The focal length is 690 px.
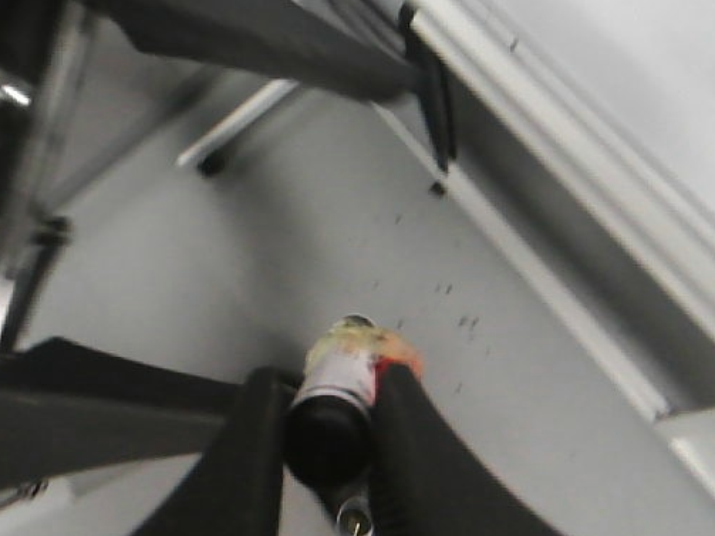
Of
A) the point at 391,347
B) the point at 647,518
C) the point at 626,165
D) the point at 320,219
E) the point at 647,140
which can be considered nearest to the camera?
the point at 391,347

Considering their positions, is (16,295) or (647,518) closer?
(16,295)

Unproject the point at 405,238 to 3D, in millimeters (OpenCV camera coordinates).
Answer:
(82, -51, 1187)

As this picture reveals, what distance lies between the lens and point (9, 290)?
156 millimetres

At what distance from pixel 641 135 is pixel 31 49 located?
22.6cm

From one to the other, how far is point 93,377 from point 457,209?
1065 mm

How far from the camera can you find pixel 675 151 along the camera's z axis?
0.873 ft

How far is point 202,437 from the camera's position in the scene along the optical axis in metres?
0.155

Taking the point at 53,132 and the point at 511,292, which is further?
the point at 511,292

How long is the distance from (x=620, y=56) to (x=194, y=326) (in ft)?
3.495

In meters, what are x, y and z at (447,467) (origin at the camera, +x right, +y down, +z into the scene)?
(0.010, 0.023, 0.084)

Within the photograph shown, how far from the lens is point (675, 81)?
233 mm

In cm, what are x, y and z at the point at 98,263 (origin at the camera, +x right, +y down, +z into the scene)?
(-48.8, -0.8, 130.0)

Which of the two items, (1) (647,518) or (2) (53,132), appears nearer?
(2) (53,132)

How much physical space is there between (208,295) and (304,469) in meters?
1.161

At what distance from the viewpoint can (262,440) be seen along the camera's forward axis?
8.9cm

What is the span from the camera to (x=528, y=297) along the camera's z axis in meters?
1.117

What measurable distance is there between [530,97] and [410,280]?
819mm

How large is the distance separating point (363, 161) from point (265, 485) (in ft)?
3.846

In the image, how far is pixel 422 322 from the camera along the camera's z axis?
1145 millimetres

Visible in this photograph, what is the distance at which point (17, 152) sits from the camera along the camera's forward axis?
5.88 inches

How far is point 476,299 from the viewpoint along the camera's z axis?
1.135m

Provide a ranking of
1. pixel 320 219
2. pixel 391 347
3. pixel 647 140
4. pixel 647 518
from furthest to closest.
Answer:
pixel 320 219 → pixel 647 518 → pixel 647 140 → pixel 391 347
